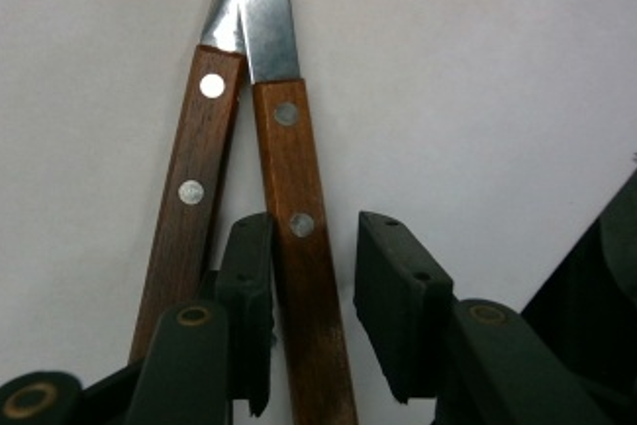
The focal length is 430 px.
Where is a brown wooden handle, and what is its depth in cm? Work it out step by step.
Position in the image: (208, 112)
Edge pixels: (161, 202), (214, 214)
Apparent size = sqrt((214 - 161)^2 + (214 - 202)^2) = 54 px
Real size: about 1.3 cm
Depth = focal length * real size / apparent size = 430 * 1.3 / 54 = 10.4 cm
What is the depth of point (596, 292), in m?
0.177
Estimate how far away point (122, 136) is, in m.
0.113
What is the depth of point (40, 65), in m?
0.112
